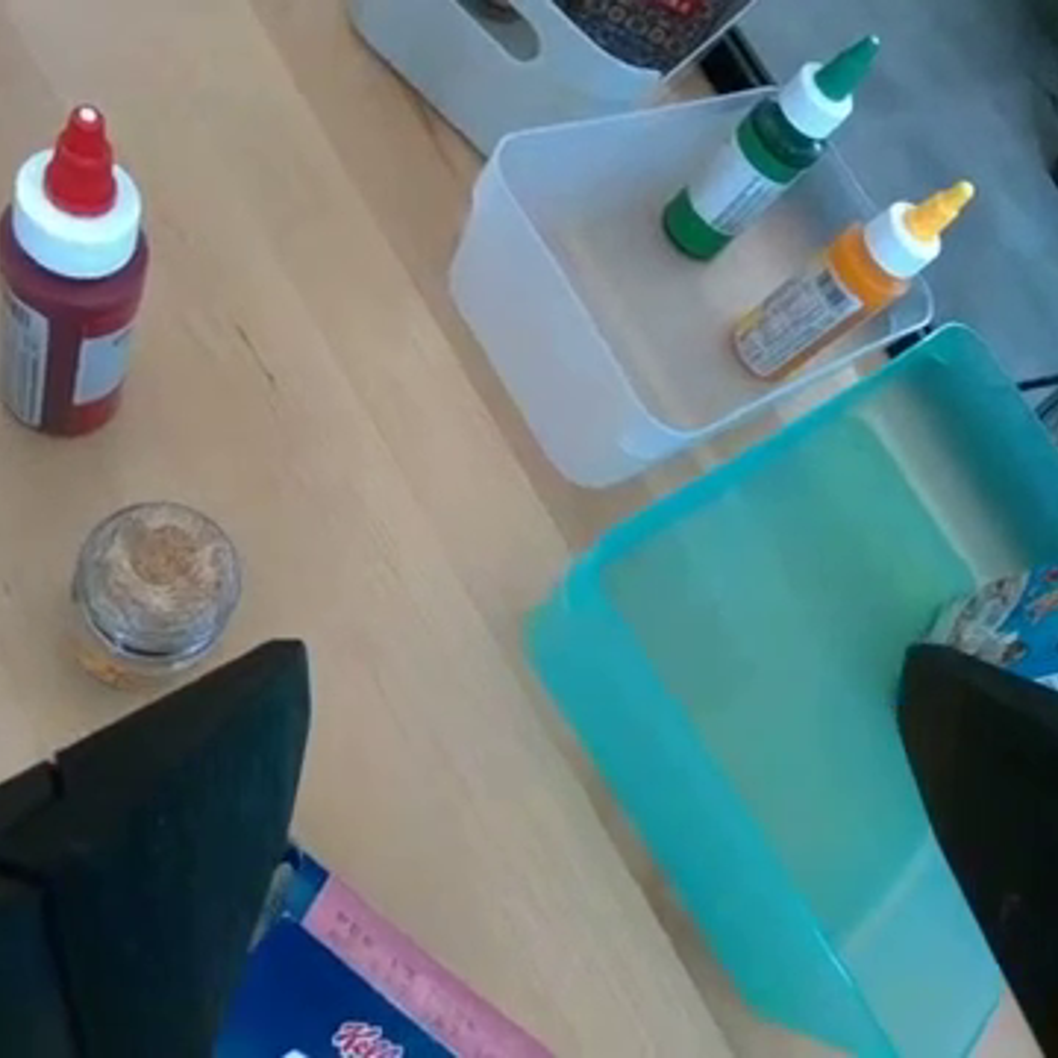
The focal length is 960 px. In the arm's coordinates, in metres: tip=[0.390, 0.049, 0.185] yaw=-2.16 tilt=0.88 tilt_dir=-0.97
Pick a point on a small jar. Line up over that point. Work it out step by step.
Small jar: pixel (154, 589)
Where the gripper would land: (276, 853)
Offset right in the image ≈ -0.047 m
Offset up in the image ≈ 0.054 m
Image right, in the arm's axes = (cos(yaw), sin(yaw)) = (cos(-2.16), sin(-2.16)) = (-0.556, -0.831)
Image up, in the arm's axes = (-sin(yaw), cos(yaw)) = (0.831, -0.556)
Move = offset right · image right + offset up · image up = -0.047 · (-0.556, -0.831) + 0.054 · (0.831, -0.556) = (0.071, 0.009) m
Target = tip + move = (0.390, 0.049) + (0.071, 0.009) = (0.461, 0.058) m
Distance to move = √(0.071² + 0.009²) = 0.072 m
Lined up already (within 0.02 m)? 0.072 ≥ 0.02, so no
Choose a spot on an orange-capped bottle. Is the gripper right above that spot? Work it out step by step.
Orange-capped bottle: pixel (847, 289)
Where the gripper would land: (276, 853)
Offset right in the image ≈ 0.194 m
Offset up in the image ≈ 0.224 m
Image right, in the arm's axes = (cos(yaw), sin(yaw)) = (cos(-2.16), sin(-2.16)) = (-0.556, -0.831)
Image up, in the arm's axes = (-sin(yaw), cos(yaw)) = (0.831, -0.556)
Move = offset right · image right + offset up · image up = 0.194 · (-0.556, -0.831) + 0.224 · (0.831, -0.556) = (0.078, -0.286) m
Target = tip + move = (0.390, 0.049) + (0.078, -0.286) = (0.468, -0.237) m
Distance to move = √(0.078² + (-0.286)²) = 0.296 m
Lined up (within 0.02 m)? 0.296 ≥ 0.02, so no
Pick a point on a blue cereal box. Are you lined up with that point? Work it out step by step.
Blue cereal box: pixel (398, 994)
Where the gripper would land: (276, 853)
Offset right in the image ≈ 0.000 m
Offset up in the image ≈ -0.034 m
Image right, in the arm's axes = (cos(yaw), sin(yaw)) = (cos(-2.16), sin(-2.16)) = (-0.556, -0.831)
Image up, in the arm's axes = (-sin(yaw), cos(yaw)) = (0.831, -0.556)
Move = offset right · image right + offset up · image up = 0.000 · (-0.556, -0.831) + (-0.034) · (0.831, -0.556) = (-0.028, 0.019) m
Target = tip + move = (0.390, 0.049) + (-0.028, 0.019) = (0.362, 0.068) m
Distance to move = √((-0.028)² + 0.019²) = 0.034 m
Lined up (within 0.02 m)? 0.034 ≥ 0.02, so no
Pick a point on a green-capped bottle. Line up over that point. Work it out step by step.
Green-capped bottle: pixel (765, 148)
Where the gripper would land: (276, 853)
Offset right in the image ≈ 0.158 m
Offset up in the image ≈ 0.284 m
Image right, in the arm's axes = (cos(yaw), sin(yaw)) = (cos(-2.16), sin(-2.16)) = (-0.556, -0.831)
Image up, in the arm's axes = (-sin(yaw), cos(yaw)) = (0.831, -0.556)
Move = offset right · image right + offset up · image up = 0.158 · (-0.556, -0.831) + 0.284 · (0.831, -0.556) = (0.148, -0.289) m
Target = tip + move = (0.390, 0.049) + (0.148, -0.289) = (0.538, -0.240) m
Distance to move = √(0.148² + (-0.289)²) = 0.325 m
Lined up already (within 0.02 m)? 0.325 ≥ 0.02, so no
